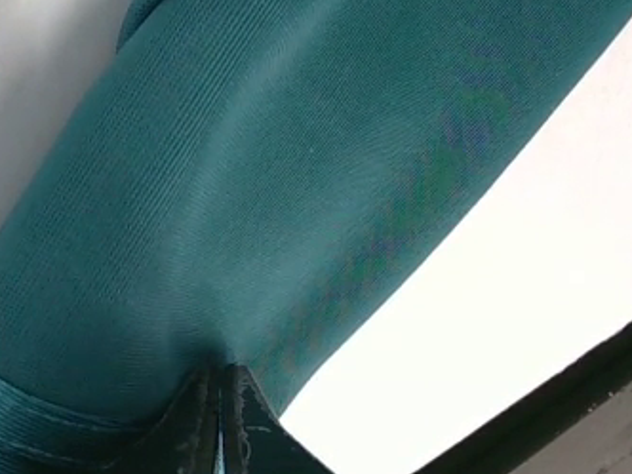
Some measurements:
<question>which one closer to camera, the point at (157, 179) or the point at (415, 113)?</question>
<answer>point at (157, 179)</answer>
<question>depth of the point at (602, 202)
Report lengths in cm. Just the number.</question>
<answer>24.1</answer>
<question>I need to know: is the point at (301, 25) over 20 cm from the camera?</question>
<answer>Nope</answer>
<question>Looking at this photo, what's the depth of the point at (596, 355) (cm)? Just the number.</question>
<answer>32.7</answer>
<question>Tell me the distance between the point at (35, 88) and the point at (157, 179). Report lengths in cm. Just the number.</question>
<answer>2.2</answer>
